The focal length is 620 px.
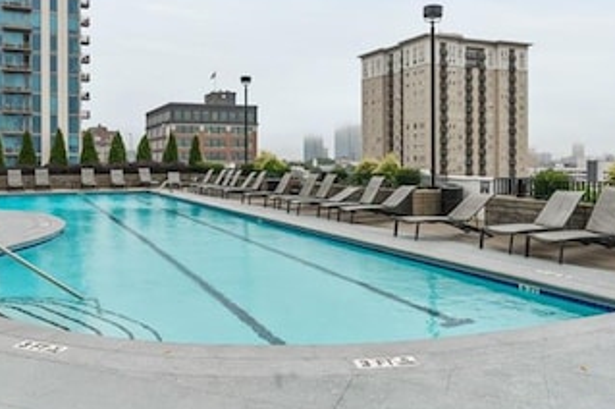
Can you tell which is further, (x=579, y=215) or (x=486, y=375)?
(x=579, y=215)

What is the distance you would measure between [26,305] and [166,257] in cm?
417

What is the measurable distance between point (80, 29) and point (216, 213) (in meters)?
62.4

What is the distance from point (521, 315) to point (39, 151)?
231ft

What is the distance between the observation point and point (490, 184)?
15.1 m

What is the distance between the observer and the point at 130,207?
923 inches

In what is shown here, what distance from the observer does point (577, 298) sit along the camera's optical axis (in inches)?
311

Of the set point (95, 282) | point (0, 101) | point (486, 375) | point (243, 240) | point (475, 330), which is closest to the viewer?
point (486, 375)

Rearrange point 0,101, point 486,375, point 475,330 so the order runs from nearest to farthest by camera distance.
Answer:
point 486,375
point 475,330
point 0,101

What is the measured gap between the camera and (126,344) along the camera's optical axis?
5.33 m

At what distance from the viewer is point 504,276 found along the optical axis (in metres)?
9.09

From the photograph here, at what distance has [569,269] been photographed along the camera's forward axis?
9226 millimetres

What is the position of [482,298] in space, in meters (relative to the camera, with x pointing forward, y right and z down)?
(8.71, 2.37, 1.25)

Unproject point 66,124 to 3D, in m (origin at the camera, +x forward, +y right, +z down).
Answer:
(72.08, -29.15, -9.72)

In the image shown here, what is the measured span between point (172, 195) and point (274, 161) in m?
5.88

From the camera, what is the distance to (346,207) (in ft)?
51.6

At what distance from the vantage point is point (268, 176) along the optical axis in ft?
83.2

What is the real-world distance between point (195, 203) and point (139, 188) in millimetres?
11118

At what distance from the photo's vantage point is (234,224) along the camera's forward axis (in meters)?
17.6

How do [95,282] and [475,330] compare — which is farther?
[95,282]

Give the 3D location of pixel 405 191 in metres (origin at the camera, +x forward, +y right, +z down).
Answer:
(15.32, 2.37, -0.35)

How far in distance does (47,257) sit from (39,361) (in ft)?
25.4
